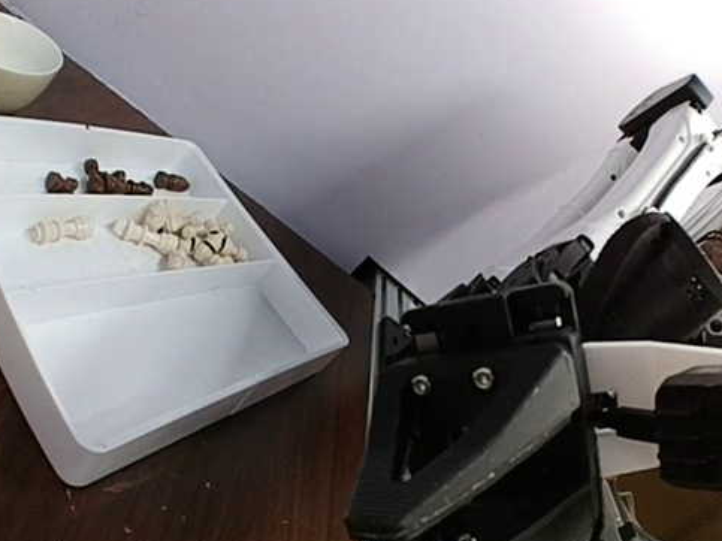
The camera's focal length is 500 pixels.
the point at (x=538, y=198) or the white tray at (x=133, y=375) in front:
white tray at (x=133, y=375)
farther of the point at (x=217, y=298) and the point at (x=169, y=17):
point at (x=169, y=17)
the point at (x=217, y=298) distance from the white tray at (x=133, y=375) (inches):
5.0
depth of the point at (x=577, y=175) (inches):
24.6
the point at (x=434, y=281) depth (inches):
28.0
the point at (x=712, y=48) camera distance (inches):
20.7
